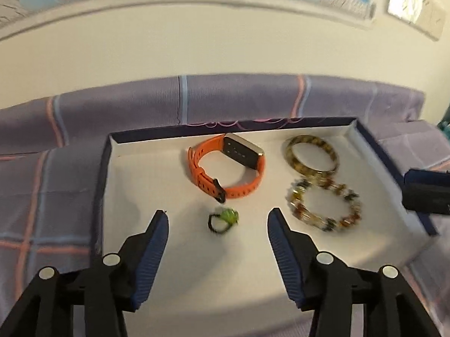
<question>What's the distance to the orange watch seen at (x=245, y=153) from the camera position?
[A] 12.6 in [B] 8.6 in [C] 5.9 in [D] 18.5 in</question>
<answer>B</answer>
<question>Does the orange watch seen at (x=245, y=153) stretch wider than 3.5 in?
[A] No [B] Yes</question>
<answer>A</answer>
